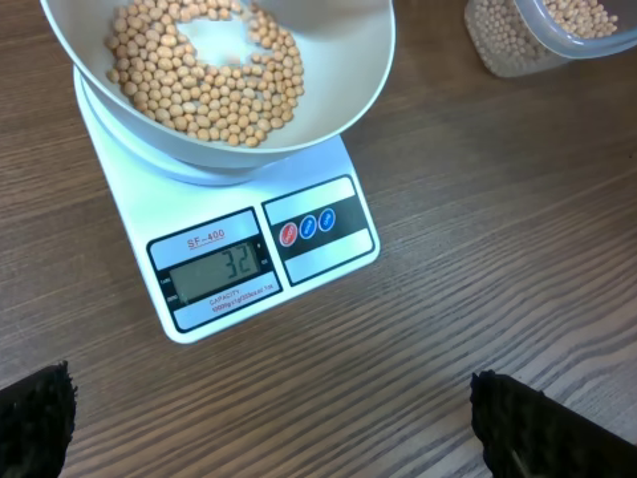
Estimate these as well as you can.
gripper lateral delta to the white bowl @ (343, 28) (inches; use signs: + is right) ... 1.4
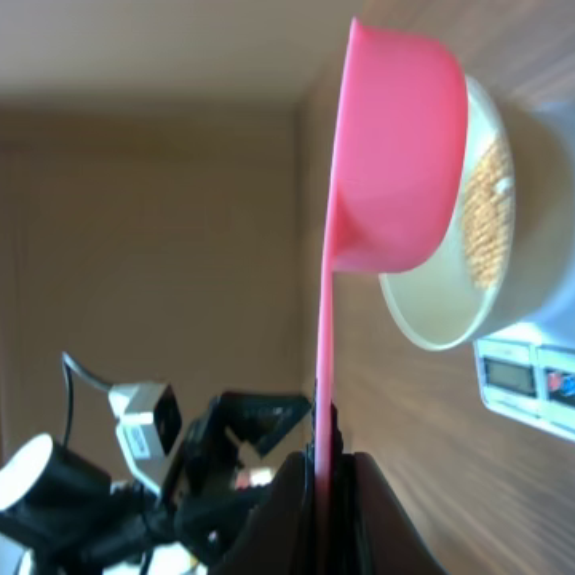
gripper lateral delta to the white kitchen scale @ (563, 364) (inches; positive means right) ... 5.8
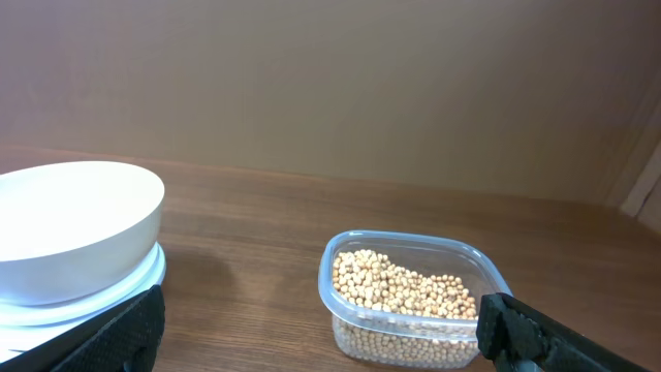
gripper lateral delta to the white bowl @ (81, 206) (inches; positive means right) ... -10.4
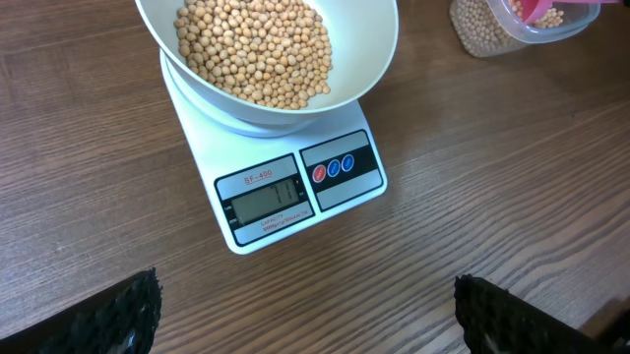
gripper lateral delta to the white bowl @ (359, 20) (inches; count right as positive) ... 1.4
